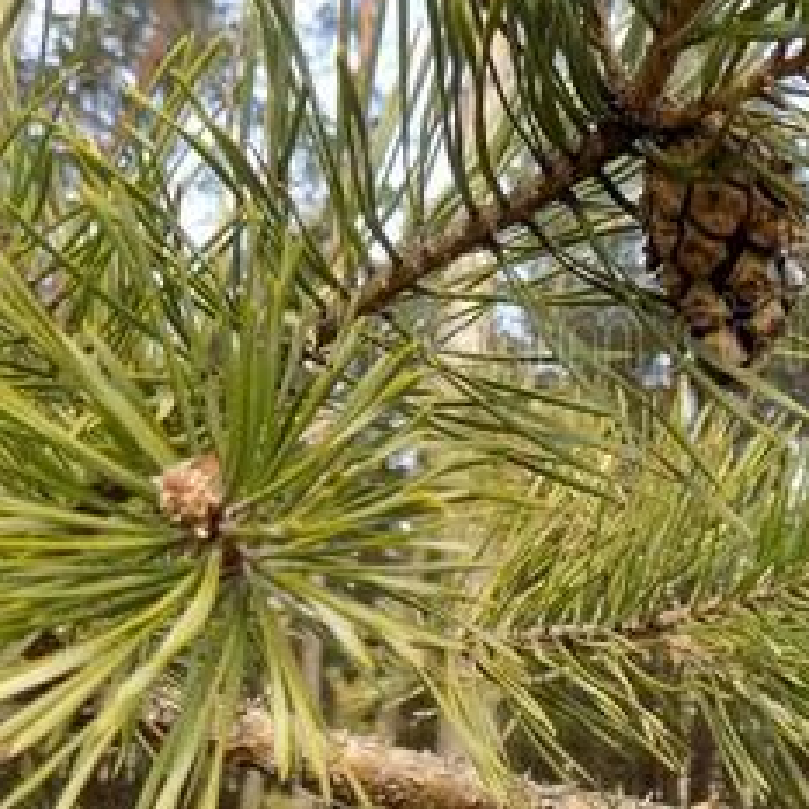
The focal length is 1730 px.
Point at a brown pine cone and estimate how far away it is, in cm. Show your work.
Pixel: (727, 241)
Edge pixels: (699, 130), (755, 366)
Apparent span = √((755 - 699)² + (366 - 130)²) = 243 px
True span ≈ 4.7 cm
Distance from the camera = focal length · true span / apparent span = 1730 · 4.7 / 243 = 33.5 cm
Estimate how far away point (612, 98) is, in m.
0.33
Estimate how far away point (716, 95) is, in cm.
32.1
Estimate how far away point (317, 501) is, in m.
0.28
